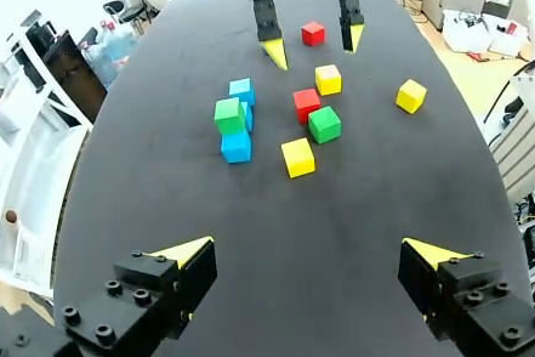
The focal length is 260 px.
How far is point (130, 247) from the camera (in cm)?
25.8
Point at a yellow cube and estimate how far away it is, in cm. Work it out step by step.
Position in the image: (299, 156)
Endpoints: (294, 141), (304, 174)
Size in the image = sqrt((304 - 294)^2 + (174 - 141)^2) = 34 px
Physical size: about 3.9 cm
Depth = focal length * physical size / size in the image = 260 * 3.9 / 34 = 29.8 cm
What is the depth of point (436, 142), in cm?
31.4
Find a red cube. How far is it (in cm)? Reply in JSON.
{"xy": [307, 100], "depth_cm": 32.8}
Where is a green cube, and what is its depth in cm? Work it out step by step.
Position in the image: (323, 122)
Endpoints: (318, 109), (330, 138)
Size in the image = sqrt((330 - 318)^2 + (138 - 109)^2) = 31 px
Physical size: about 3.9 cm
Depth = focal length * physical size / size in the image = 260 * 3.9 / 31 = 32.7 cm
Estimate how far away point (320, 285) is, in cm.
23.3
